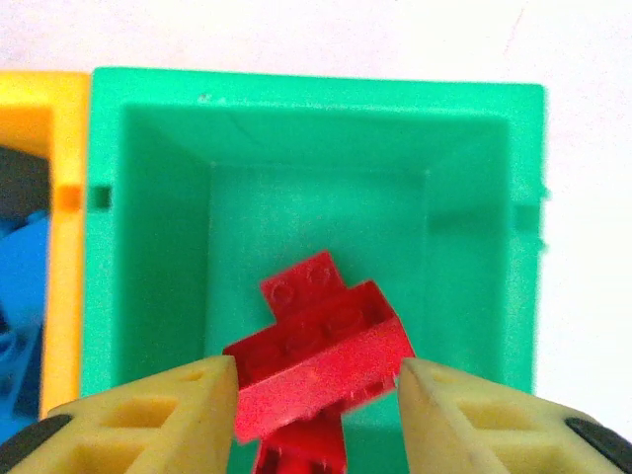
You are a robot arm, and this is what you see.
<question>Camera distance of the surface at <452, 251>? Tell me briefly.</question>
<answer>From where the picture was taken, the surface at <452, 251> is about 14.0 centimetres away.</answer>
<question>What's the 3D distance the surface at <224, 151> to the surface at <577, 196>? Tell me briefly.</question>
<answer>The surface at <577, 196> lies at a distance from the surface at <224, 151> of about 15.7 centimetres.</answer>
<question>What is the depth value of the surface at <577, 196>? Tell me briefly.</question>
<answer>Along the camera's viewing axis, the surface at <577, 196> is 17.5 centimetres out.</answer>
<question>depth from camera for the surface at <504, 96>
Tell me briefly.</question>
<answer>The z-distance from the camera to the surface at <504, 96> is 10.0 centimetres.</answer>
<question>Okay, how far behind the surface at <142, 424> does the surface at <224, 151> sit? Tell me briefly.</question>
<answer>The depth of the surface at <224, 151> exceeds that of the surface at <142, 424> by 7.7 centimetres.</answer>
<question>What is the distance between the surface at <504, 96> and the surface at <577, 37>, measured point to point? Tell me briefly.</question>
<answer>The straight-line distance between the surface at <504, 96> and the surface at <577, 37> is 11.6 centimetres.</answer>
